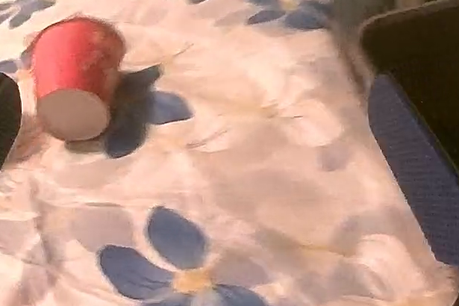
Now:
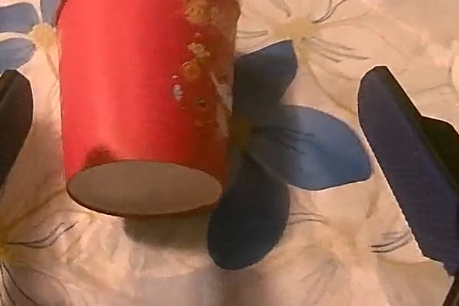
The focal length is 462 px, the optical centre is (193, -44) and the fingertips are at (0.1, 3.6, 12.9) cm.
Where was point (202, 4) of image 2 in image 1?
[102, 36]
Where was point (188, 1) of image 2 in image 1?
[95, 35]
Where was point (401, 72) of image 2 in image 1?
[217, 74]
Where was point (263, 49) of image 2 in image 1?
[142, 69]
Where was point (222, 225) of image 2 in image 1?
[112, 141]
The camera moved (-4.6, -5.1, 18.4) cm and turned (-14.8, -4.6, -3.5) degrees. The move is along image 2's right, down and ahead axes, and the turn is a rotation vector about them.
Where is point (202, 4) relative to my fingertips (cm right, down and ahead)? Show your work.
In image 1: (102, 36)
Lens distortion: small
With the camera's turn undone = (102, 36) rotated by (14.8, 4.6, 3.5) degrees = (140, -89)
Shift in y = -89 - 4 = -93 px
Pixels from centre = -89 - (-44) = -45 px
Depth = (focal length * move down - pixels from centre * move ahead) / shift = (462 * (-5.1) - (-45) * 18.4) / (-93) = (-2356.2 - (-828)) / (-93) = -1528.2 / (-93) = 16.4 cm
Right of the camera = (x - centre x) * depth / focal length = (202 - 193) * 16.4 / 462 = 0.3 cm
Down from the camera = (y - centre y) * depth / focal length = (4 - (-44)) * 16.4 / 462 = 1.7 cm
Offset = (right, down, depth) - fingertips = (0.3, 1.7, 16.4) - (0.1, 3.6, 12.9) = (0.2, -1.9, 3.5) cm
Between the fingers? no
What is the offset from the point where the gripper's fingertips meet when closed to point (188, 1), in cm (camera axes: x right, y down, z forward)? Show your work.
In image 1: (95, 35)
Lens distortion: small
With the camera's turn undone = (95, 35) rotated by (14.8, 4.6, 3.5) degrees = (133, -90)
Shift in y = -90 - 1 = -91 px
Pixels from centre = -90 - (-44) = -46 px
Depth = (focal length * move down - pixels from centre * move ahead) / shift = (462 * (-5.1) - (-46) * 18.4) / (-91) = (-2356.2 - (-846.4)) / (-91) = -1509.8 / (-91) = 16.6 cm
Right of the camera = (x - centre x) * depth / focal length = (188 - 193) * 16.6 / 462 = -0.2 cm
Down from the camera = (y - centre y) * depth / focal length = (1 - (-44)) * 16.6 / 462 = 1.6 cm
Offset = (right, down, depth) - fingertips = (-0.2, 1.6, 16.6) - (0.1, 3.6, 12.9) = (-0.3, -2.0, 3.7) cm
Between the fingers? no
